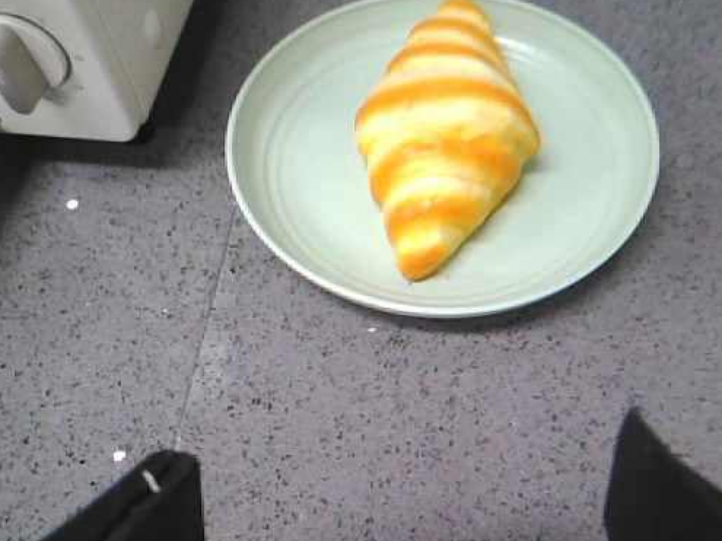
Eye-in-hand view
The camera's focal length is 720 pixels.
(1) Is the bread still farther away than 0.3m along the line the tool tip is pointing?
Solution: No
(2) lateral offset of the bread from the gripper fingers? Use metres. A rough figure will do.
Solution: 0.02m right
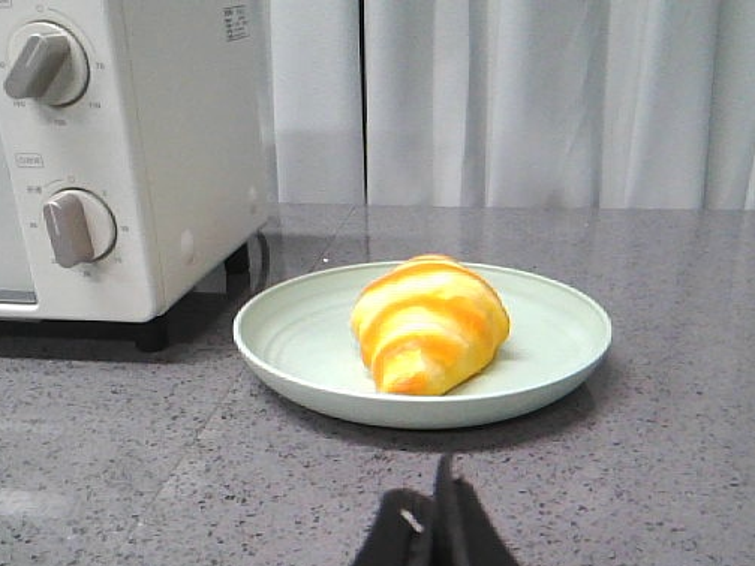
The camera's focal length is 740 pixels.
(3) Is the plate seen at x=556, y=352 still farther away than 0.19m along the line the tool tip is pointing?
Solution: Yes
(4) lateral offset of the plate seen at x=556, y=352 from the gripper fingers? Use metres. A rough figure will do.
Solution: 0.07m right
